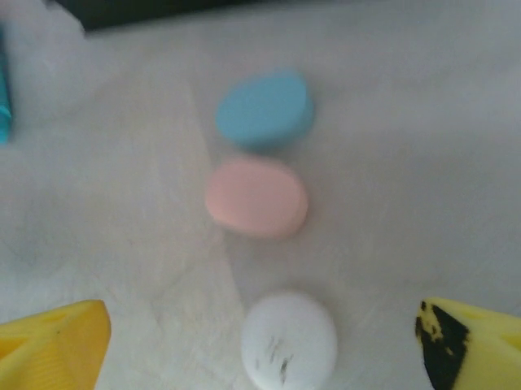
What's the range from the camera to the pink pebble-like case at <256, 195> (mm)? Just the number. -> 176
what's the side-to-side gap from the fingers to the pink pebble-like case at <256, 195>
Use mm. Just the number. Positive means left. -> 2
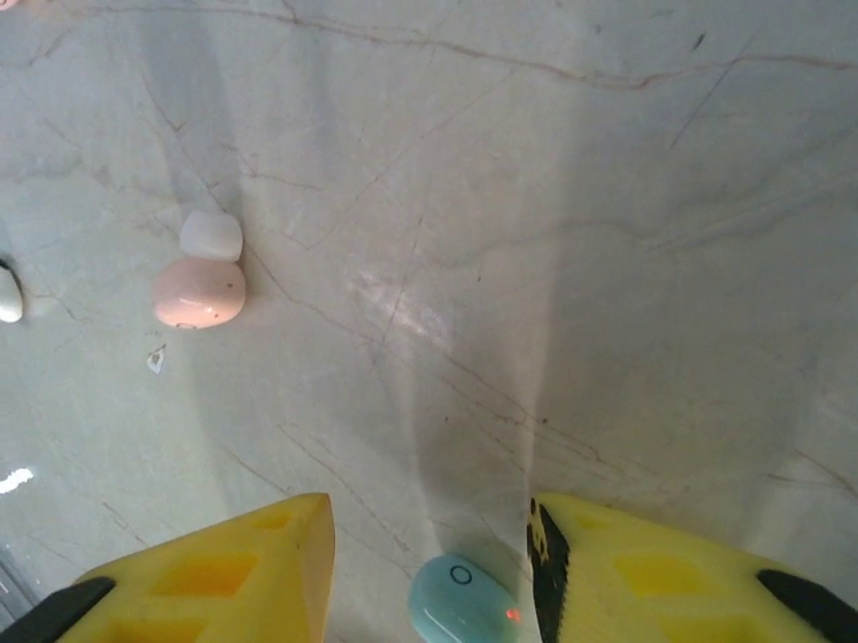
What's the range from the camera to the small pale blue plastic earbud at <457, 603> (mm)? Just the number. -> 95
what's the side-to-side gap from the fingers to the small pale blue plastic earbud at <457, 603>
Use mm. Just the number. Positive means left. -> -5
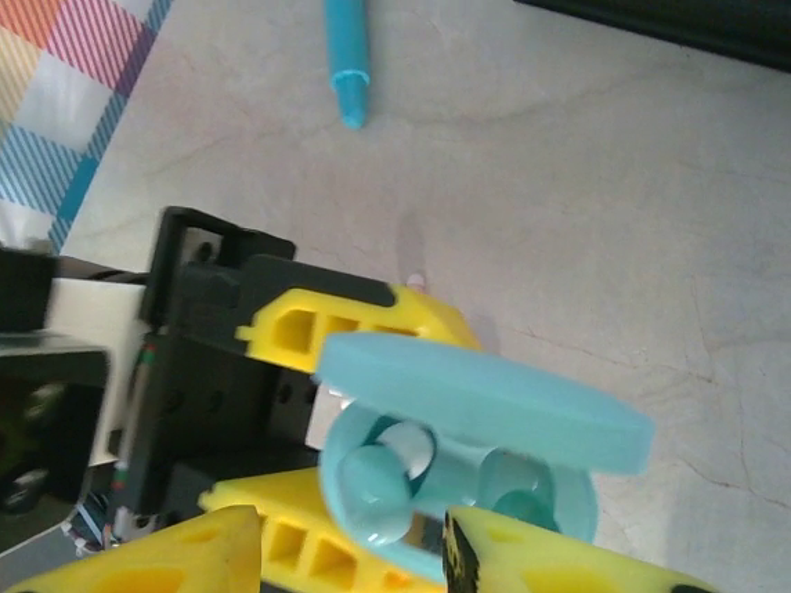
What's the range from the camera to the teal pen at <343, 71> (mm)? Just the number. -> 417
what's the side-to-side gap from the fingers to the teal pen at <343, 71>
Use mm. Just the number. Count left as positive. -> 2
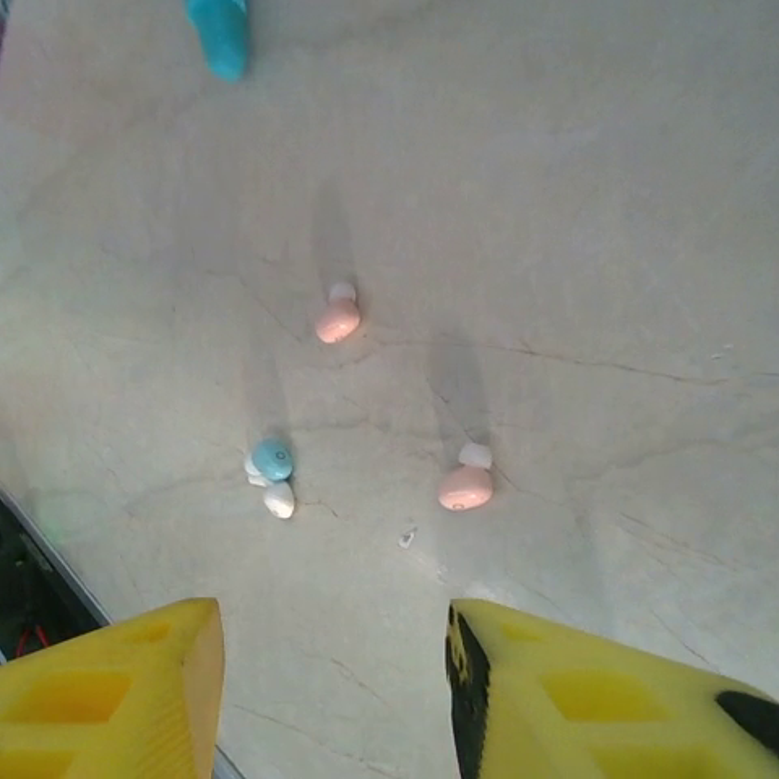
What's the range from the camera to the pink earbud at <340, 317> (mm)? Just the number. -> 280
what's the side-to-side gap from the fingers to the pink earbud at <340, 317>
Use mm. Just the number. Count left as positive. -> -5
